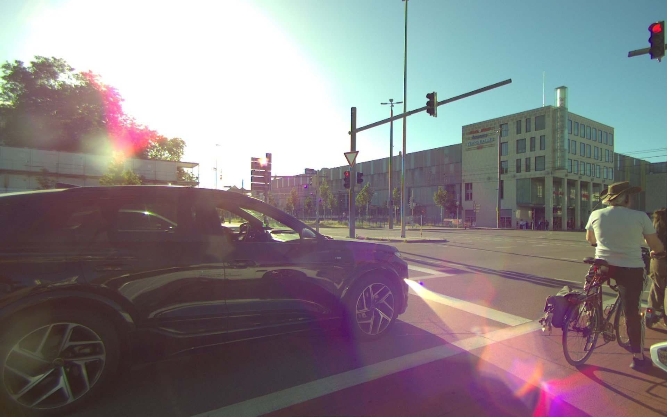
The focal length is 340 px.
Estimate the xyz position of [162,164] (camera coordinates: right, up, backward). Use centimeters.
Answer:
(-2296, 594, -4515)

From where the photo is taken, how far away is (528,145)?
206ft

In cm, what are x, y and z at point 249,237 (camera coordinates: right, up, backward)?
(-122, -35, -481)

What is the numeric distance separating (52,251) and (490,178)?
7401cm

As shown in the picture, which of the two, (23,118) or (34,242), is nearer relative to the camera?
(34,242)

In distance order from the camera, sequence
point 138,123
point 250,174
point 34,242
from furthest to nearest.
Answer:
point 138,123 > point 250,174 > point 34,242

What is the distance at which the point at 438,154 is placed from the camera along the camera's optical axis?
7896 cm

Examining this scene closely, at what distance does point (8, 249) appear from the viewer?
7.97ft

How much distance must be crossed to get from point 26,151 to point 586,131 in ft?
296

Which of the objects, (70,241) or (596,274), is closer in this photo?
(70,241)

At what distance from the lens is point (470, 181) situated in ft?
236

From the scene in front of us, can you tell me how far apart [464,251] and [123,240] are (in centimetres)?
1194

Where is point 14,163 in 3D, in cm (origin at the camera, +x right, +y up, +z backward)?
(-3498, 498, -3720)

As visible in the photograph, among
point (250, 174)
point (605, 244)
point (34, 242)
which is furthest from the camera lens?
point (250, 174)

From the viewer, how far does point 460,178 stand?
73.6m

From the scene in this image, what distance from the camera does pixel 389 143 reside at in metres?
40.7

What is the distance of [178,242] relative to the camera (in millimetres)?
2898

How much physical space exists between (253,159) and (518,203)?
53989mm

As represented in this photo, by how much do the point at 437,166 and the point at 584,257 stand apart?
260 feet

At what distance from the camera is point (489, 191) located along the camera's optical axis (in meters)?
68.5

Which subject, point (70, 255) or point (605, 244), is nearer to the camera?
point (70, 255)

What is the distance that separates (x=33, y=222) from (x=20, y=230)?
107 millimetres

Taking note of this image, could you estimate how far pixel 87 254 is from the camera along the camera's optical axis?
245 centimetres
